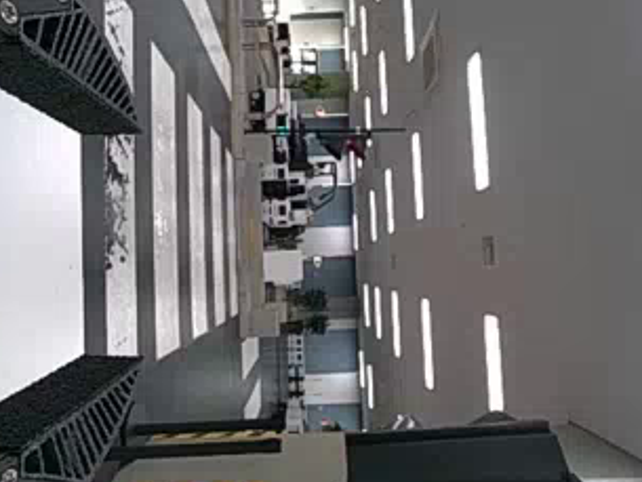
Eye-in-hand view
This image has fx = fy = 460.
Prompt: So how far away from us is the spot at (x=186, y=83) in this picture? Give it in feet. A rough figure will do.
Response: 14 ft

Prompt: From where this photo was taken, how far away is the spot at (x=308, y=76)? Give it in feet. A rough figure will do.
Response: 40 ft

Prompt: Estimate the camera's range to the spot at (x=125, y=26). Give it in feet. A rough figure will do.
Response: 9 ft

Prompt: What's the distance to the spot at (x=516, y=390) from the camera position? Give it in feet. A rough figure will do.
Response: 12 ft

